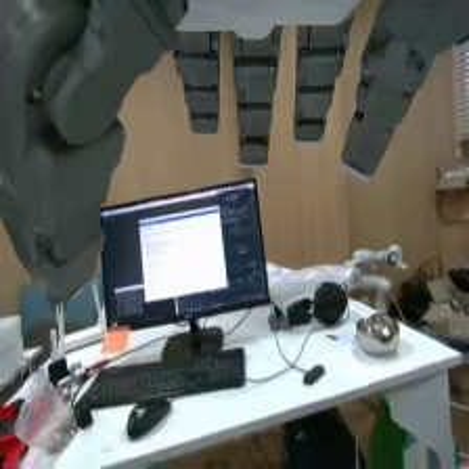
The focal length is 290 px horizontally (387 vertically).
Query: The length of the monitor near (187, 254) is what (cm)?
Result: 53.7 cm, roughly.
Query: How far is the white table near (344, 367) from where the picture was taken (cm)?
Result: 72.4 cm from the camera.
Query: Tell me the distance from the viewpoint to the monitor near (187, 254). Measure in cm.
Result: The depth is 96.4 cm.
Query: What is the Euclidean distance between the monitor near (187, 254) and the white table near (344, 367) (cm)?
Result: ~54.0 cm
